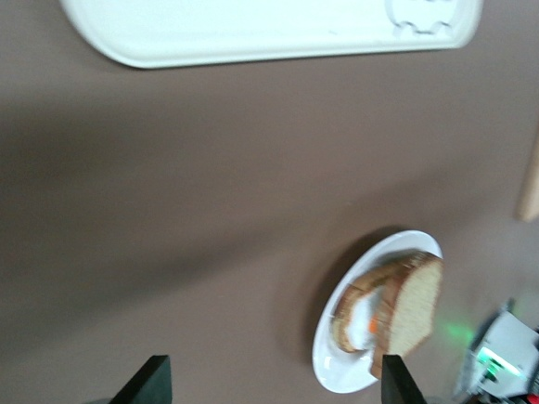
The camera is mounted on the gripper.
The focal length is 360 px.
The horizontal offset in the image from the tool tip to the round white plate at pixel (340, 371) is 2.4 inches right.
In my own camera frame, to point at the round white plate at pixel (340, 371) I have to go down.
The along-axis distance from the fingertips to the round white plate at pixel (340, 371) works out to 10.5 inches.
